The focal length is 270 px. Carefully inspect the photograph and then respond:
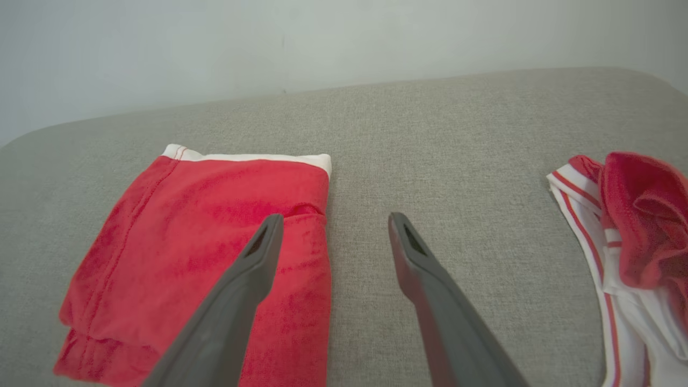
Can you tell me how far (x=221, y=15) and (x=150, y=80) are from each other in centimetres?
22.2

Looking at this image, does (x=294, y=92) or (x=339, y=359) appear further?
(x=294, y=92)

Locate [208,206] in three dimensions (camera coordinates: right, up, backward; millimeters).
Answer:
(-97, 4, -184)

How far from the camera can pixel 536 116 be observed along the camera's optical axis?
0.253m

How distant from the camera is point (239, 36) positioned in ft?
1.440

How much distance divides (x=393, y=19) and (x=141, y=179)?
42.2 centimetres

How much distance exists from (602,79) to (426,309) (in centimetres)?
40.0

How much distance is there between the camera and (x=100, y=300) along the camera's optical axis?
14.6 cm

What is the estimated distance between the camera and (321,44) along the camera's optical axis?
1.457 feet

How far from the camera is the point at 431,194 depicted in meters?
0.214

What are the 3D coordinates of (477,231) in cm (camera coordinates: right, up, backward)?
(9.8, -1.4, -19.1)

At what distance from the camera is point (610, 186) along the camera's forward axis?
162 mm

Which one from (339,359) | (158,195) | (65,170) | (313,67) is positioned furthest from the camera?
(313,67)

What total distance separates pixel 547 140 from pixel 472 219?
11.9cm

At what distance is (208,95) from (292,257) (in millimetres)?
522

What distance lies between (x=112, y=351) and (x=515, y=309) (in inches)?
9.52

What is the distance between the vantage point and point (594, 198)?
0.180 metres

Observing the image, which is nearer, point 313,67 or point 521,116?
point 521,116

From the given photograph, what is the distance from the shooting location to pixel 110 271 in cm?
15.6

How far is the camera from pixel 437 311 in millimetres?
68

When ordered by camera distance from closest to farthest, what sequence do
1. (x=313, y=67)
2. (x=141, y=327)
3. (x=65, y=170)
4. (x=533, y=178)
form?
1. (x=141, y=327)
2. (x=533, y=178)
3. (x=65, y=170)
4. (x=313, y=67)

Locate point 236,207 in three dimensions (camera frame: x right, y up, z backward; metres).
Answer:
(-0.077, 0.004, -0.182)

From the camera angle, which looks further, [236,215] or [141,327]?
[236,215]
